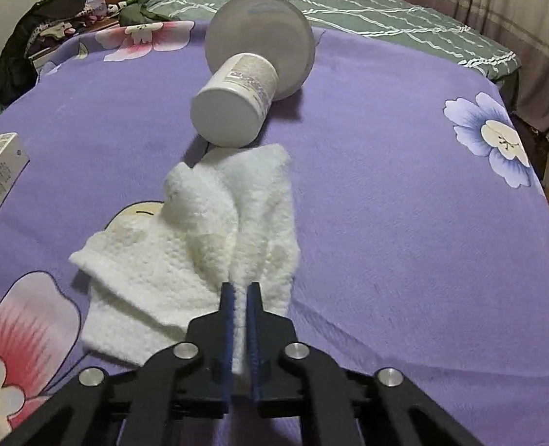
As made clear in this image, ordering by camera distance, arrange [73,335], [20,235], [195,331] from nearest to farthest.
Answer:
[195,331]
[73,335]
[20,235]

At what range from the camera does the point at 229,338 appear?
8.9cm

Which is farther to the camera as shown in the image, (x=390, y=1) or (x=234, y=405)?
(x=390, y=1)

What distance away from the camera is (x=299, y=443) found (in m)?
0.096

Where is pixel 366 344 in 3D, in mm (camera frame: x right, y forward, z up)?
(43, 123, -54)

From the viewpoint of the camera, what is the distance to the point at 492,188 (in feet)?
0.616

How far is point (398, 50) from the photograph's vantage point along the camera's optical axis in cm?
29.5

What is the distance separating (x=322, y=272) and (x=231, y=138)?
10.2cm

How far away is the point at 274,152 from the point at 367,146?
0.252 ft

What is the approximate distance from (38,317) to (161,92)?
217 millimetres

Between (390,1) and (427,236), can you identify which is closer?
(427,236)

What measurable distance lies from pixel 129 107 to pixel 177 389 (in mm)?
245

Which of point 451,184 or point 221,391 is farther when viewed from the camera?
point 451,184

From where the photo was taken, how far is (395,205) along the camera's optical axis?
17.3cm

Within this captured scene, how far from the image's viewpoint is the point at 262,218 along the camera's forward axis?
5.64 inches

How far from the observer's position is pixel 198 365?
7.4 centimetres

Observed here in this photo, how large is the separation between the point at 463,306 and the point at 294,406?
4.61 inches

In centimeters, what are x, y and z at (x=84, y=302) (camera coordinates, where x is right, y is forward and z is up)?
(-9.4, 12.4, -4.1)

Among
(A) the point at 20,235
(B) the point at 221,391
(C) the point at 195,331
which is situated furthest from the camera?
(A) the point at 20,235

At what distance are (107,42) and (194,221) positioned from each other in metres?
0.386

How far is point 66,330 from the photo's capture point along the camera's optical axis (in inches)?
4.50

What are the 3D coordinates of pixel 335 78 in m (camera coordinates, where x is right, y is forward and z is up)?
(0.063, 0.265, 0.140)

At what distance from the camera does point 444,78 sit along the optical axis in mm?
275
